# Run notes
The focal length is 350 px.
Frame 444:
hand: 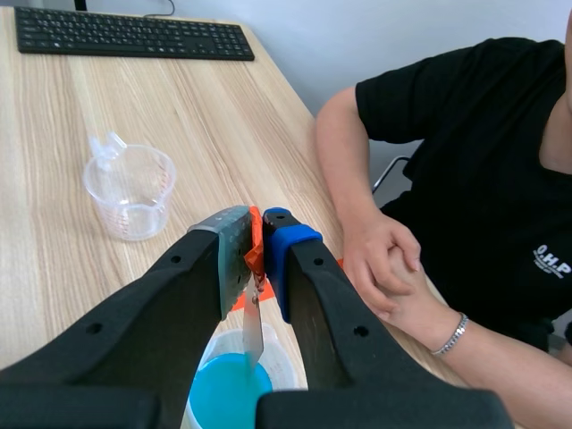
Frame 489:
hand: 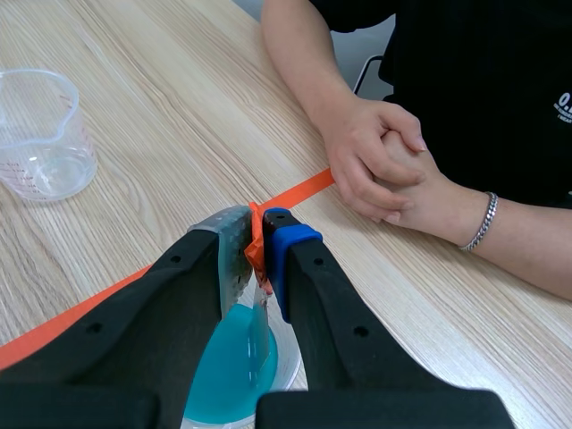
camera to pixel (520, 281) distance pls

36 cm

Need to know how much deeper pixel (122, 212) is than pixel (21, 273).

5 cm

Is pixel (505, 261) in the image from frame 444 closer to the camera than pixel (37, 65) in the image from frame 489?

no

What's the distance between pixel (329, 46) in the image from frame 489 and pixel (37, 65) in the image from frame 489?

37 cm

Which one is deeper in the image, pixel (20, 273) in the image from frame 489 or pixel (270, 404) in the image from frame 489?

pixel (20, 273) in the image from frame 489

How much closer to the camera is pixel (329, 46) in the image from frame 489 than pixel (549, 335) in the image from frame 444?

23 cm

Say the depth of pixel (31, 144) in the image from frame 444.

47 cm

